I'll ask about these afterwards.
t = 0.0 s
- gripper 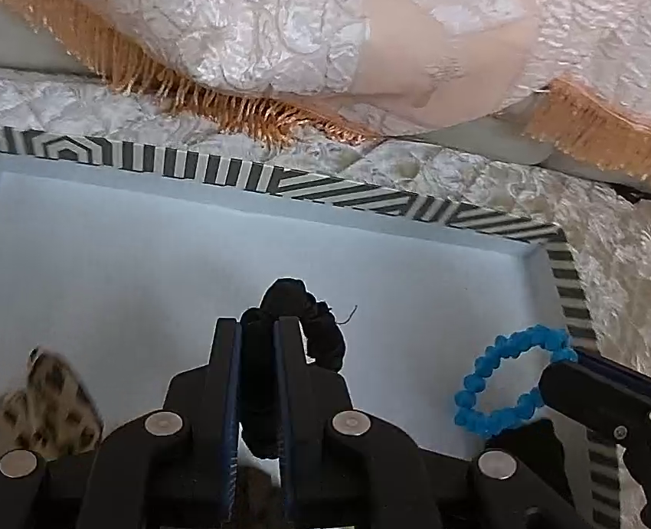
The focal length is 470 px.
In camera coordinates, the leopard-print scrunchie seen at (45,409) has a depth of 12.4 cm.
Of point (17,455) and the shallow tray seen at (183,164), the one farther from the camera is the shallow tray seen at (183,164).
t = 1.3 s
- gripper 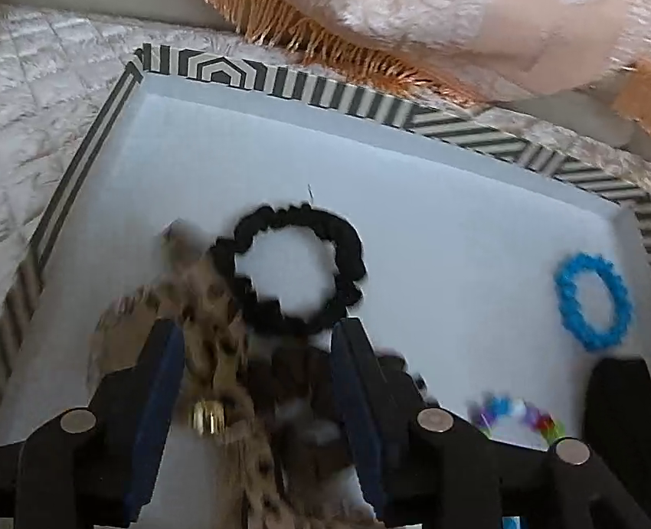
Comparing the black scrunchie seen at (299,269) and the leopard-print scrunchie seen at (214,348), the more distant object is the black scrunchie.
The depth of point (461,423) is 8.1 cm.
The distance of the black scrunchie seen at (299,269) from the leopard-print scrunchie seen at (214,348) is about 6.6 cm.
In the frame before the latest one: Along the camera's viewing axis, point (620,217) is 37.1 cm out.
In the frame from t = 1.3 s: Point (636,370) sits 19.8 cm from the camera.
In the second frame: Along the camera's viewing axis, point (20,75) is 23.3 cm out.
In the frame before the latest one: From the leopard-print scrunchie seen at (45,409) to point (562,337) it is 18.5 cm.
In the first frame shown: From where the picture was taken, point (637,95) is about 27.0 cm away.
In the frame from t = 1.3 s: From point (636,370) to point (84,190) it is 27.7 cm.
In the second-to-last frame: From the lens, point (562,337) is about 16.8 cm away.
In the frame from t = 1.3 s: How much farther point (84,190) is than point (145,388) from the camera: 9.5 cm.
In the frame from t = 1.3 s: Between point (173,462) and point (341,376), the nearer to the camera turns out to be point (341,376).
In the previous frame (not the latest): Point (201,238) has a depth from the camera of 22.2 cm.
